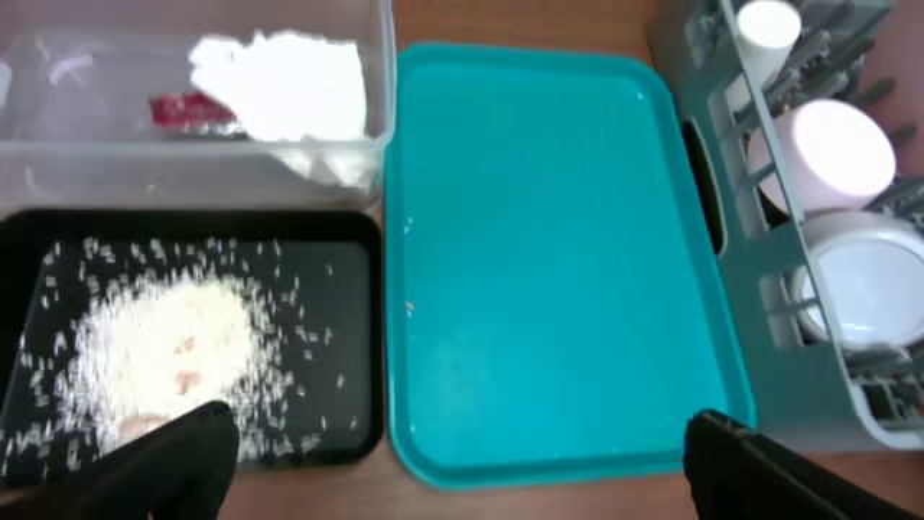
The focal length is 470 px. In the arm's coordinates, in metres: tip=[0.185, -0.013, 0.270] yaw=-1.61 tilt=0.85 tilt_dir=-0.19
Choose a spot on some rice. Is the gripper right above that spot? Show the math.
Rice: at (159, 354)
Where the gripper would land: (400, 441)
Error right in the image: about -0.180 m
Error up in the image: about 0.057 m
Image right, in the arm's axes = (cos(yaw), sin(yaw)) = (cos(-1.61), sin(-1.61)) = (-0.039, -0.999)
Image up, in the arm's axes = (-sin(yaw), cos(yaw)) = (0.999, -0.039)
Move = error right * image right + error up * image up = -0.180 * (-0.039, -0.999) + 0.057 * (0.999, -0.039) = (0.064, 0.178) m
New position = tip + move = (0.185, -0.013) + (0.064, 0.178) = (0.249, 0.165) m
Distance to move = sqrt(0.064^2 + 0.178^2) = 0.189 m
Lined up (within 0.02 m)? 0.189 >= 0.02, so no
